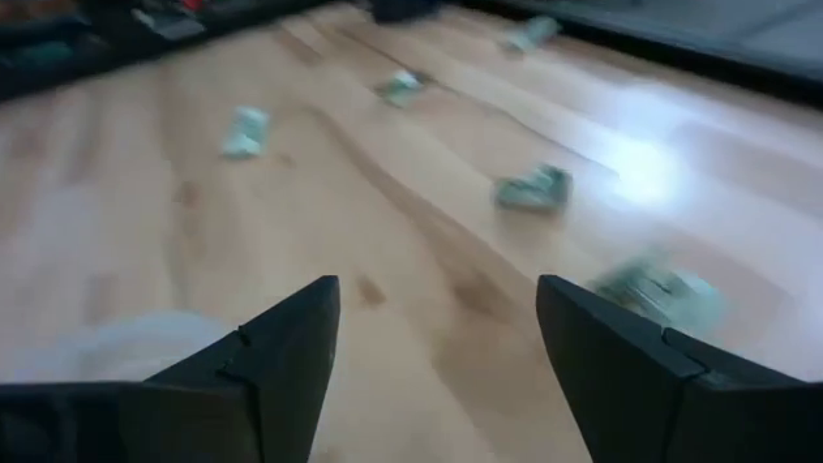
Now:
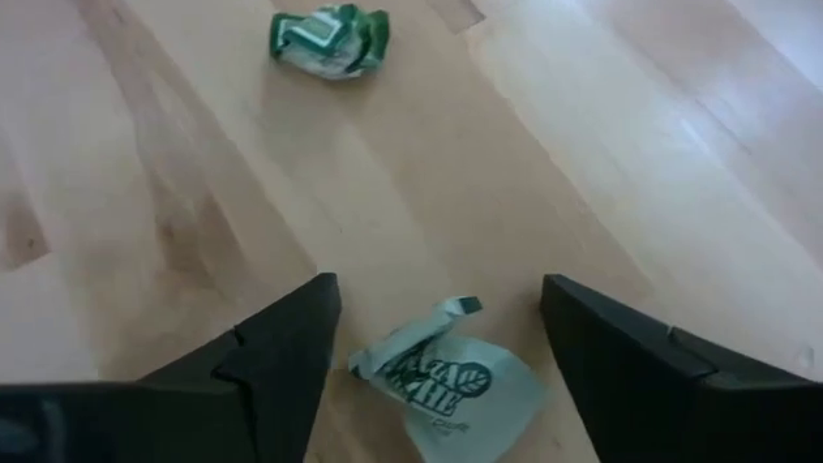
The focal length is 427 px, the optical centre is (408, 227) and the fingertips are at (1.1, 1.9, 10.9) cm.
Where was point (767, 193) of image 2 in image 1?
out of view
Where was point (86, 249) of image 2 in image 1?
[408, 299]
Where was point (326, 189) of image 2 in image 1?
[550, 264]
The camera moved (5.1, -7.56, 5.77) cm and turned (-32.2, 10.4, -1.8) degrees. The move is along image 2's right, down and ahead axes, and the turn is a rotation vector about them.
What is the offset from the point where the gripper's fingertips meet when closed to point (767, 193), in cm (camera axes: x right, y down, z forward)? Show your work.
Same point in image 1: out of view, so can't triangulate
Estimated depth ≈ 12.0 cm
Right of the camera = (x - centre x) * depth / focal length = (767 - 408) * 12.0 / 427 = 10.1 cm
Down from the camera = (y - centre y) * depth / focal length = (193 - 227) * 12.0 / 427 = -1.0 cm
Offset = (right, down, depth) - fingertips = (10.1, -1.0, 12.0) - (1.1, 1.9, 10.9) = (9.0, -2.9, 1.1) cm
If I closed now, would that point be between the fingertips? no
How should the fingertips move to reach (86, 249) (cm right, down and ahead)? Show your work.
Same point in image 1: (408, 299)
Lens distortion: small
With the camera's turn undone = (408, 299) rotated by (32.2, -10.4, 1.8) degrees = (326, 46)
Disparity in x = 326 - 86 = 240 px
Pixels from centre = 326 - 408 = -82 px
Depth = (focal length * move right - pixels from centre * move ahead) / disparity = (427 * 5.1 - (-82) * 5.77) / 240 = (2177.7 - (-473.14)) / 240 = 2650.84 / 240 = 11.0 cm
Right of the camera = (x - centre x) * depth / focal length = (86 - 408) * 11.0 / 427 = -8.3 cm
Down from the camera = (y - centre y) * depth / focal length = (249 - 227) * 11.0 / 427 = 0.6 cm
Offset = (right, down, depth) - fingertips = (-8.3, 0.6, 11.0) - (1.1, 1.9, 10.9) = (-9.4, -1.3, 0.1) cm
If I closed now, would that point be between the fingertips? no
